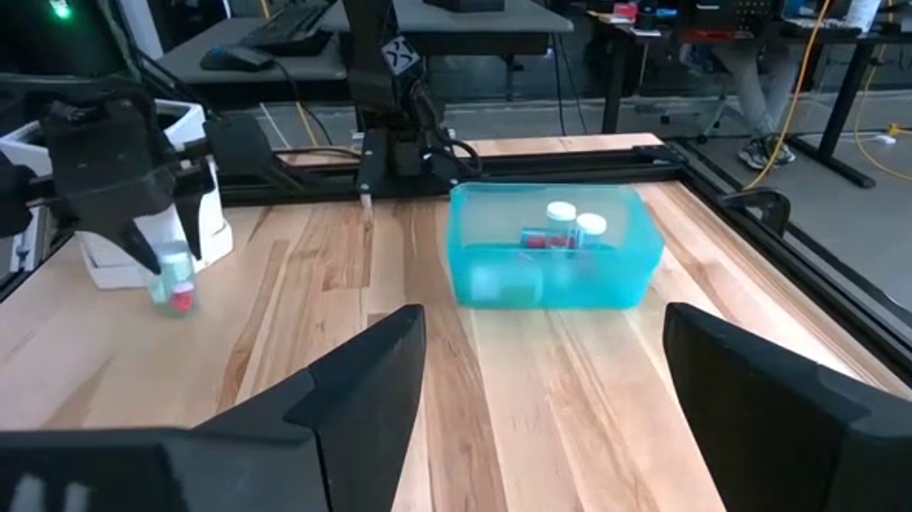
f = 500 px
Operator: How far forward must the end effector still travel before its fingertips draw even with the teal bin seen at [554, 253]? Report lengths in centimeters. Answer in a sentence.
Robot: Along the gripper's pointing direction, the teal bin seen at [554, 253] lies ahead of the fingertips by 27.8 centimeters.
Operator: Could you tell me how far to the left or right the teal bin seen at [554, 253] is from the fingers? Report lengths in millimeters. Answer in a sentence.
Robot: The left/right gap between the gripper fingers and the teal bin seen at [554, 253] measures 30 millimeters right.
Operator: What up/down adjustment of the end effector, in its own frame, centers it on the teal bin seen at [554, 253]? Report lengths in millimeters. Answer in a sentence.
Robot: In the end effector's frame, the vertical correction needed to align with the teal bin seen at [554, 253] is 98 millimeters down.
